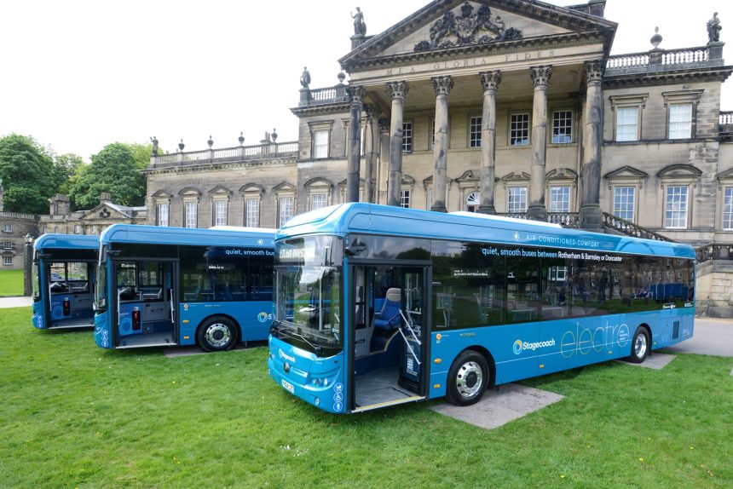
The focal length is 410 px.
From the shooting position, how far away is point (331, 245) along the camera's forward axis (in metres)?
5.95

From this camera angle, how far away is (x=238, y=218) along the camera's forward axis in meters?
38.1

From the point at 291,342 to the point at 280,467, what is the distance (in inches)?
79.0

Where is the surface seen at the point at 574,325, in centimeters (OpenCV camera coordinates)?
(445, 174, 880)

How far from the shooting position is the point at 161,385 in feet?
26.6

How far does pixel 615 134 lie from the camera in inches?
1005

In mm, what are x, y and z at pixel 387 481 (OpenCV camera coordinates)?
(238, 2709, 4699)

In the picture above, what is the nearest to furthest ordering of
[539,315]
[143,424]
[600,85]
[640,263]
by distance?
[143,424] < [539,315] < [640,263] < [600,85]

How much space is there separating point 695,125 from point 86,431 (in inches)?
1228

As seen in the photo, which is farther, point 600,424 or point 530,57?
point 530,57

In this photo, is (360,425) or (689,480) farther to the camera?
(360,425)

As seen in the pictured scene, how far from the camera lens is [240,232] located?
1139cm

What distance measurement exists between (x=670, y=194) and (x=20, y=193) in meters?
88.7

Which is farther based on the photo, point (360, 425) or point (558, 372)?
point (558, 372)

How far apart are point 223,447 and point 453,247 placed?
457 cm

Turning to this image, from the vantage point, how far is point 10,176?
227ft

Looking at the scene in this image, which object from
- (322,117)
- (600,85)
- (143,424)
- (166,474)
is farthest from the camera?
(322,117)

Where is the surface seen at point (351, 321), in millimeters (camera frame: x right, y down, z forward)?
(-212, 1097, 5855)

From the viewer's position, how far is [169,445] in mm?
5527

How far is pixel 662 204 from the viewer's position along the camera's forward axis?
24828 mm

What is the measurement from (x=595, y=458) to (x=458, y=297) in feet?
9.44

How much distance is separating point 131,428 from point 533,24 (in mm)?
25052

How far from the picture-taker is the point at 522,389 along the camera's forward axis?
8.19 meters
